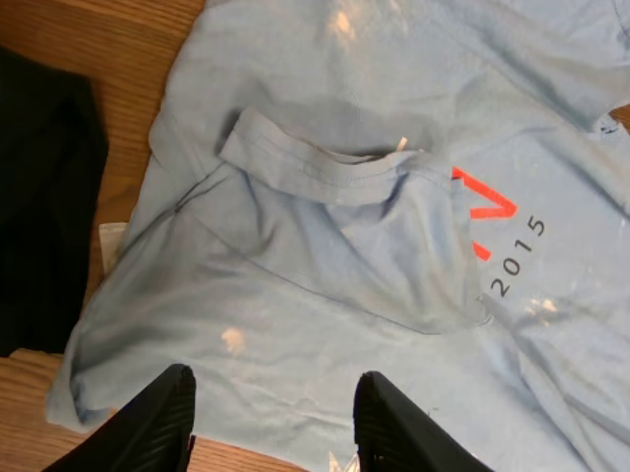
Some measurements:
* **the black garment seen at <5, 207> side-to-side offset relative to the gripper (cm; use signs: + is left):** +14
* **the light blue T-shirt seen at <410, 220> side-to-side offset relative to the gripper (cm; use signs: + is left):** -9
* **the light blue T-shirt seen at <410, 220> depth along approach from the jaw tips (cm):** 19
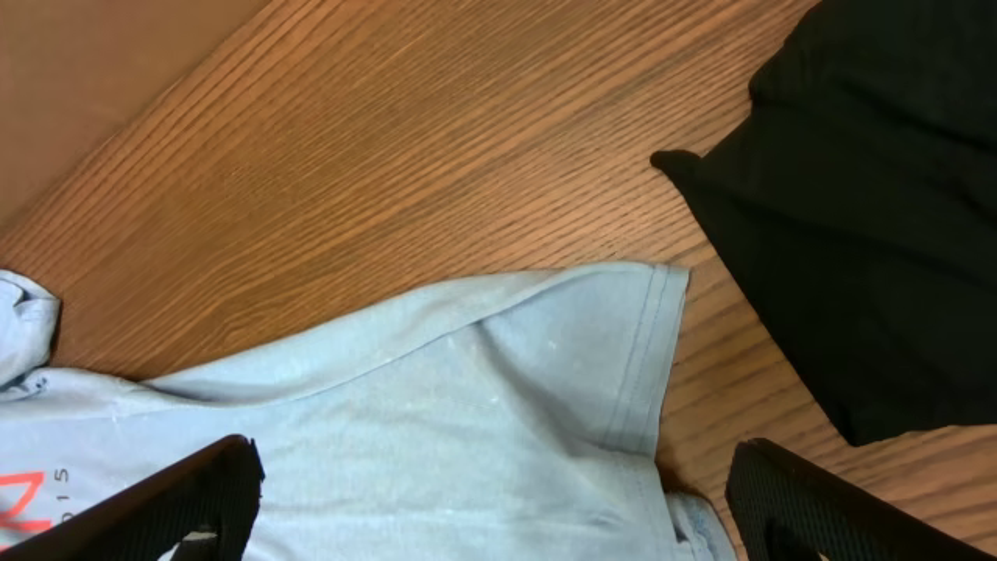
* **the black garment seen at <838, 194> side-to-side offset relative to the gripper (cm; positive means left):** -14
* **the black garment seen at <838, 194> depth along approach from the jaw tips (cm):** 13
